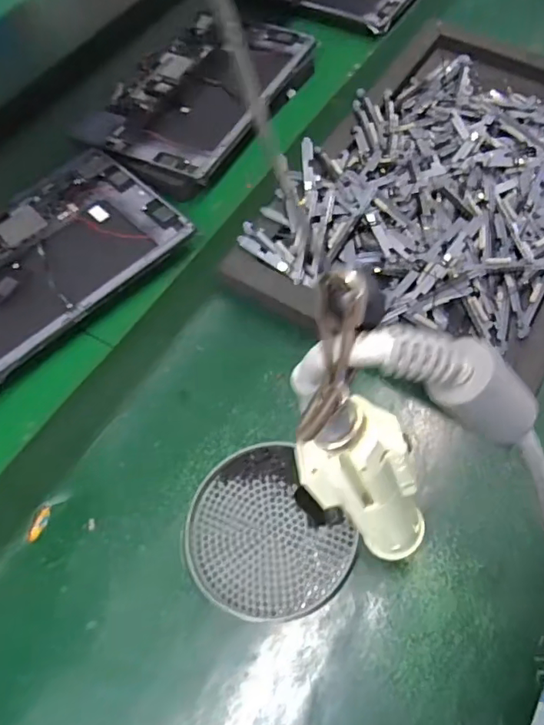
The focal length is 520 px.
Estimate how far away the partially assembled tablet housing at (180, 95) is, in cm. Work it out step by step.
Edge pixels: (284, 26), (136, 175)
Physical span ~ 23.3 cm
Apparent span = sqrt((284 - 136)**2 + (175 - 26)**2) = 210 px
Depth = focal length * physical span / apparent span = 520 * 23.3 / 210 = 57.7 cm
